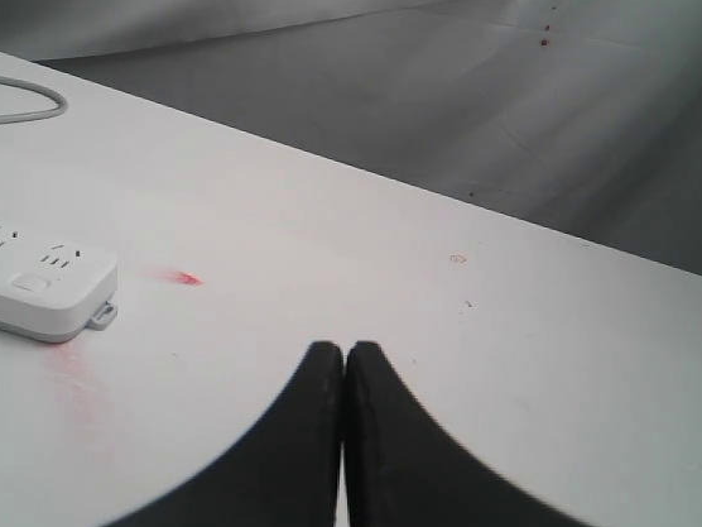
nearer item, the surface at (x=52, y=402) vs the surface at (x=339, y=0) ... surface at (x=52, y=402)
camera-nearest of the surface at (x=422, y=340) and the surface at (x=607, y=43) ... surface at (x=422, y=340)
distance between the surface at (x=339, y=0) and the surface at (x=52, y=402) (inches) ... 28.1
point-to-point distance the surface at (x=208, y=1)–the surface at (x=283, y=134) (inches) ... 8.8
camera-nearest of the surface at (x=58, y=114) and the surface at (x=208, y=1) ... surface at (x=58, y=114)
